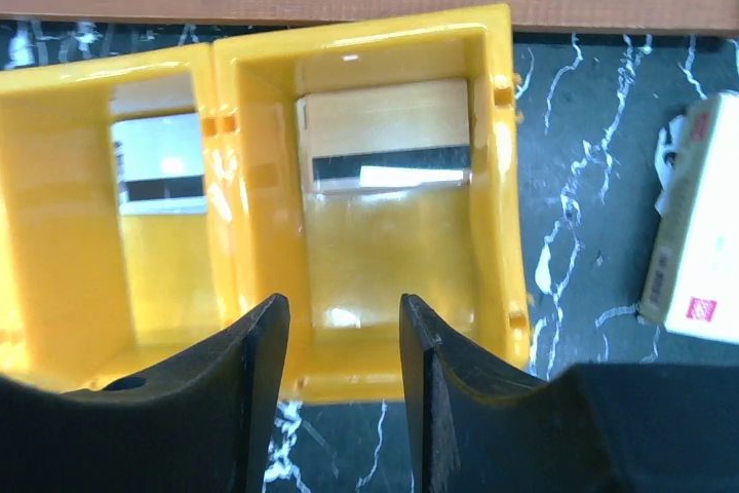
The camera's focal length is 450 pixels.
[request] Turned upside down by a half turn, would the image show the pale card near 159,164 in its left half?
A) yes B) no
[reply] B
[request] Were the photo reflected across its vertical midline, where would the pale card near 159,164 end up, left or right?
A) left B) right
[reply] B
